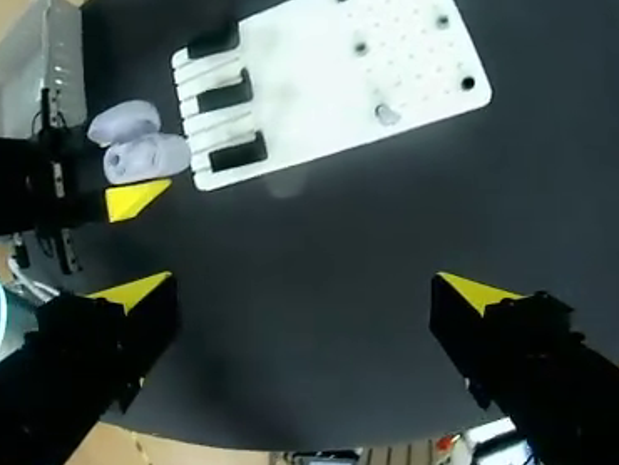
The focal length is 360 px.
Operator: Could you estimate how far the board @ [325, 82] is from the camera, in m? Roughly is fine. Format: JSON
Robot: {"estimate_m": 0.30}
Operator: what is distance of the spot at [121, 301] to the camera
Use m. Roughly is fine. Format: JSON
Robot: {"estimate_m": 0.09}
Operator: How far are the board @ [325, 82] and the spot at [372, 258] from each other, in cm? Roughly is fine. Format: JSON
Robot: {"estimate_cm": 16}
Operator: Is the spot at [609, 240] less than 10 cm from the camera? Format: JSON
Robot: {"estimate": false}
